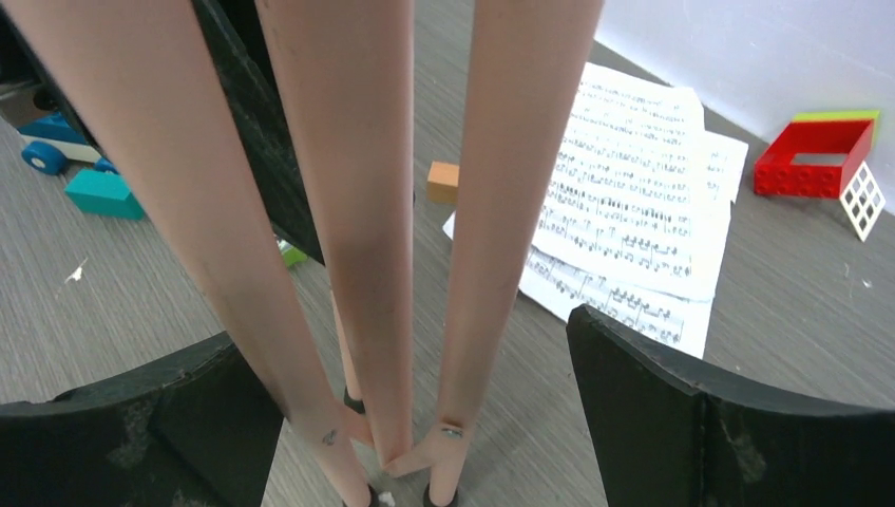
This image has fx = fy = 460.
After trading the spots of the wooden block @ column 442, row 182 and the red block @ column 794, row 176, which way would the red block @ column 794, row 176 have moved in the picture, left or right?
left

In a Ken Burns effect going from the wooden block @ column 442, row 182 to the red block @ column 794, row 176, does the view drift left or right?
right

